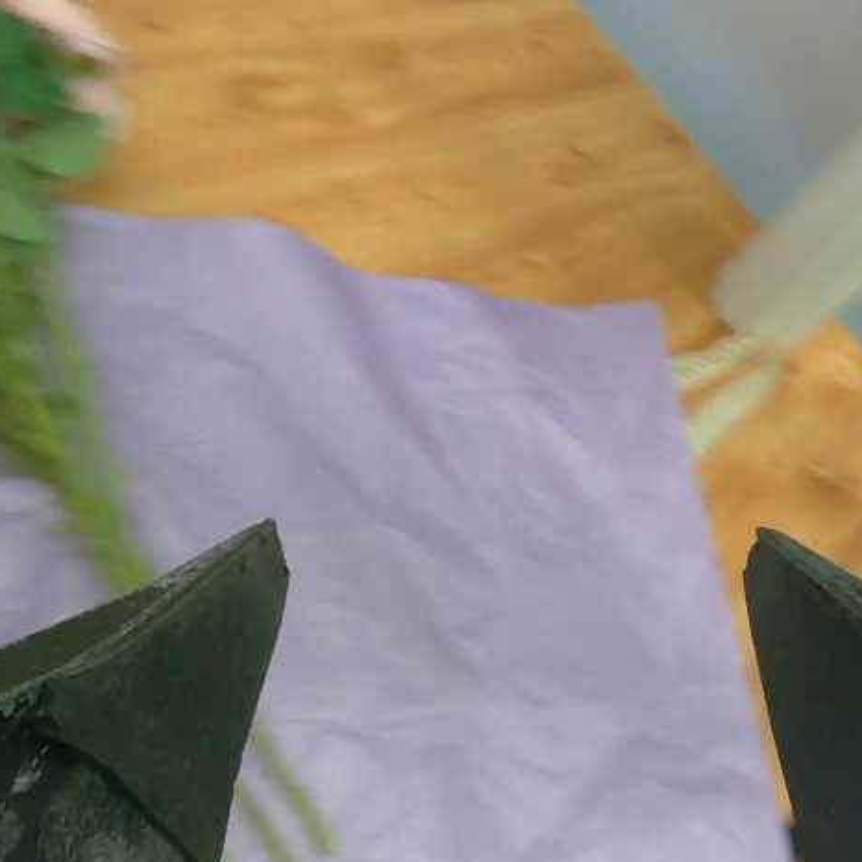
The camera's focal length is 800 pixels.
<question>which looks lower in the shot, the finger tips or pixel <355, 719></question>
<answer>pixel <355, 719></answer>
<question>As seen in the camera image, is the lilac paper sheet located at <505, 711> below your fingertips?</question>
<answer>yes</answer>
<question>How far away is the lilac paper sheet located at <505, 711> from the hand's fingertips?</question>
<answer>273 mm</answer>
